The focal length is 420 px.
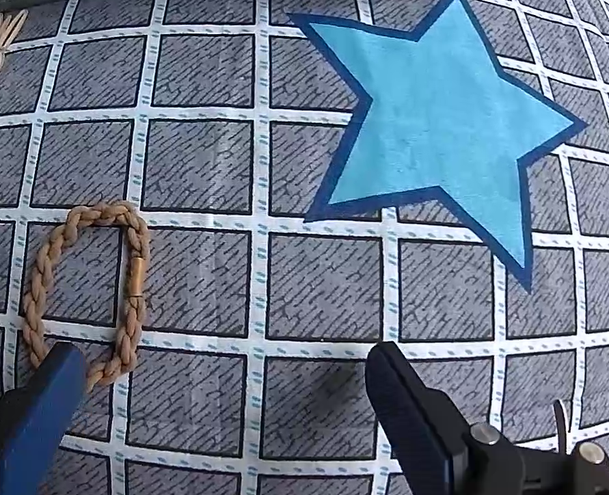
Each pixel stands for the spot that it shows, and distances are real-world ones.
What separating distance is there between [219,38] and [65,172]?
0.079m

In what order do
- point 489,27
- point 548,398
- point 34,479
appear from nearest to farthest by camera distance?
1. point 34,479
2. point 548,398
3. point 489,27

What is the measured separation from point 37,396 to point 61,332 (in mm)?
51

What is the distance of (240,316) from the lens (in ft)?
0.426

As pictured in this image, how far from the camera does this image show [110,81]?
0.140 meters

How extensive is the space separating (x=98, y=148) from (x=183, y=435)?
0.342 ft

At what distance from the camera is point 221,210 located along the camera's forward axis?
0.444 feet

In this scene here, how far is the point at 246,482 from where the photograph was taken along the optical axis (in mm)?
120

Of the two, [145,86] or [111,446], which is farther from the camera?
[145,86]

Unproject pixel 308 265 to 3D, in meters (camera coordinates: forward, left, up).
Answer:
(0.136, -0.001, -0.006)

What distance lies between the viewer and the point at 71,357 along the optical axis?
95 millimetres

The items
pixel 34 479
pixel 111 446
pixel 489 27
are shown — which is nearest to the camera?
pixel 34 479

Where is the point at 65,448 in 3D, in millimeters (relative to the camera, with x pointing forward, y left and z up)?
(114, 77, -70)

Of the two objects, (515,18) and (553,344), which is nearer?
(553,344)

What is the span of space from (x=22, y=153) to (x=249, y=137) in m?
0.088

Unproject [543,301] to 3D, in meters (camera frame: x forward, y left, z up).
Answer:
(0.143, -0.094, -0.021)

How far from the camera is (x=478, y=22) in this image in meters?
0.164

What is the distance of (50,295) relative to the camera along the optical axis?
12.3 centimetres

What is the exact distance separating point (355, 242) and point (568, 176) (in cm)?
10.4

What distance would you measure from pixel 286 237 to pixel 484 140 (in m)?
0.088

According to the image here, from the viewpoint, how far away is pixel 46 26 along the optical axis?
0.142 meters

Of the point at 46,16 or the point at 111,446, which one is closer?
the point at 111,446

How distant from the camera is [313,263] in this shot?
5.35 inches
